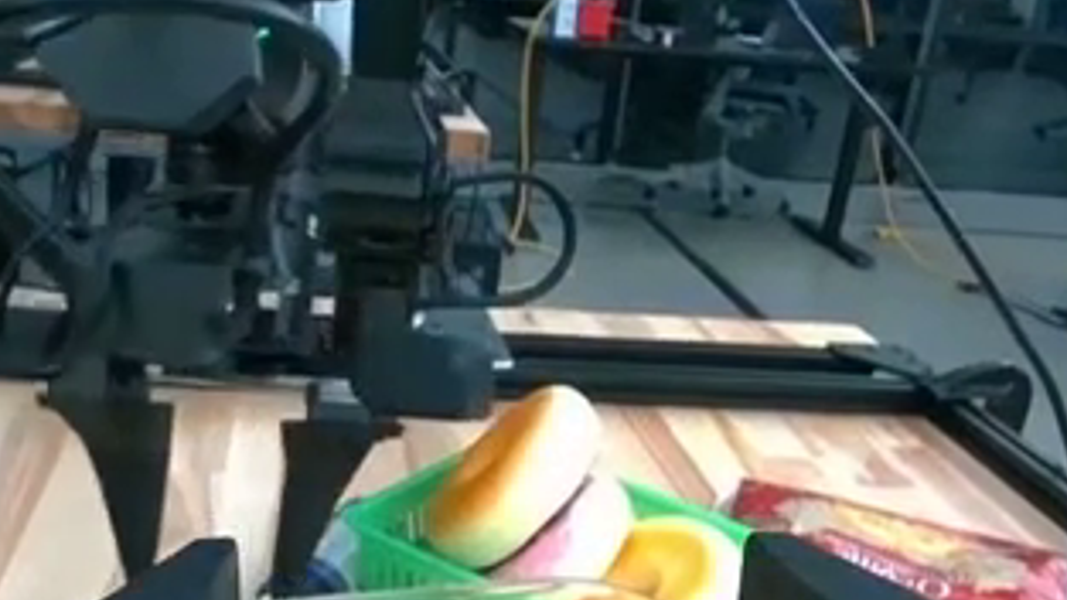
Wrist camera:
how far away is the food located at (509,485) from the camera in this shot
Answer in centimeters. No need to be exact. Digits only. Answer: 42
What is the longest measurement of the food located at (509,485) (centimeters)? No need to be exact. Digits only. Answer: 8
